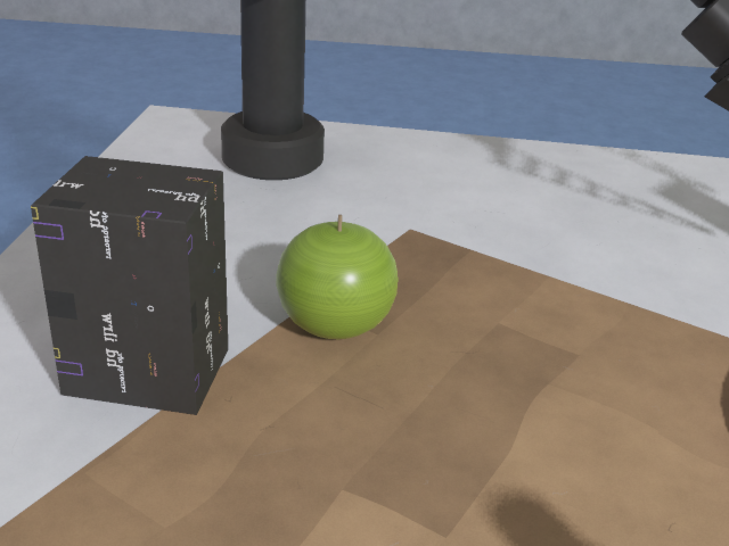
The estimated depth of the spot at pixel (30, 274) from the camera is 572 millimetres.
The depth at the box at (134, 281) is 419 millimetres.
The real-world distance between the box at (134, 281) and the spot at pixel (30, 274) is approximately 191 millimetres.
By my estimate, the spot at pixel (727, 214) is 715 millimetres from the camera.
In camera coordinates, the spot at pixel (76, 388) has a depth of 461 millimetres.
Straight-line distance, the spot at pixel (727, 214) to the spot at pixel (713, 42): 227 millimetres.
Between the spot at pixel (425, 142) and the spot at pixel (713, 42), the one that comes first in depth is the spot at pixel (713, 42).
Looking through the camera, the spot at pixel (728, 96) is about 523 millimetres away.
